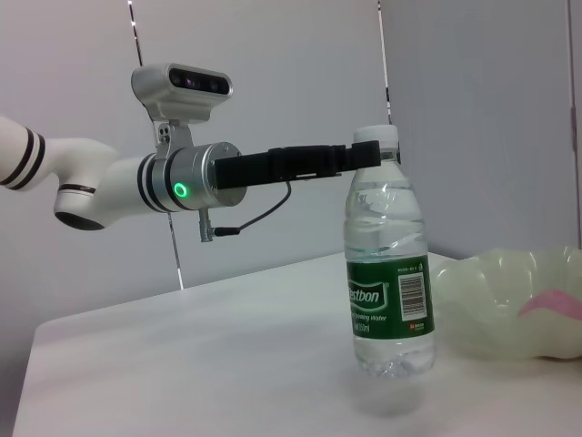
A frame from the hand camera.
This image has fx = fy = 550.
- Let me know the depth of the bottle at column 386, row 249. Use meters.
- 0.380 m
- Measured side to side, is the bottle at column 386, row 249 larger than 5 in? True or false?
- False
